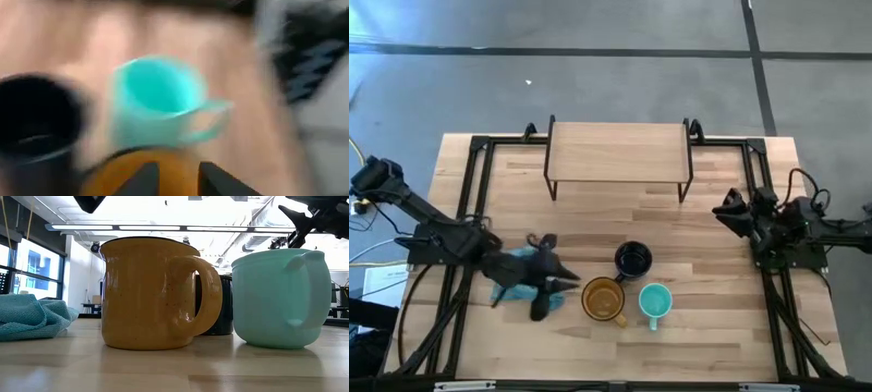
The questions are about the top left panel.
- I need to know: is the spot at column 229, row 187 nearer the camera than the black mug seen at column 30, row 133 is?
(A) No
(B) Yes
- B
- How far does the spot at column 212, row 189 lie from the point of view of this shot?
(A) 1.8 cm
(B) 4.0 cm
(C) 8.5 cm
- C
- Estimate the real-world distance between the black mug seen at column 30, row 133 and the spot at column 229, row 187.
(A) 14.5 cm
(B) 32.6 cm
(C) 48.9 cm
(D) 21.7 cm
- B
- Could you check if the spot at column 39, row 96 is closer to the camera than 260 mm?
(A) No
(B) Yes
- A
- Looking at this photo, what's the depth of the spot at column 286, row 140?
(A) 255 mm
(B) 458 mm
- B
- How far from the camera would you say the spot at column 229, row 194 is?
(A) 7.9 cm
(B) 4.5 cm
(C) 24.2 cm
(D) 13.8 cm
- A
